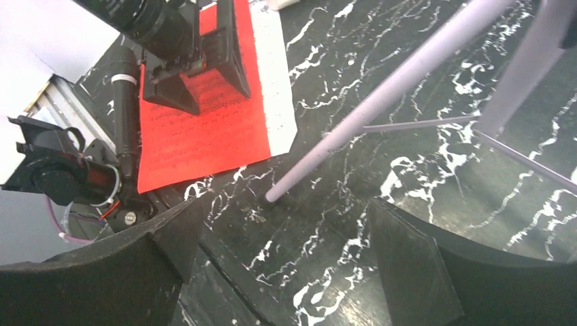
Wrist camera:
Looking at the image, does the tripod leg near (381, 102) sit to the right of the end effector? Answer yes or no.
yes
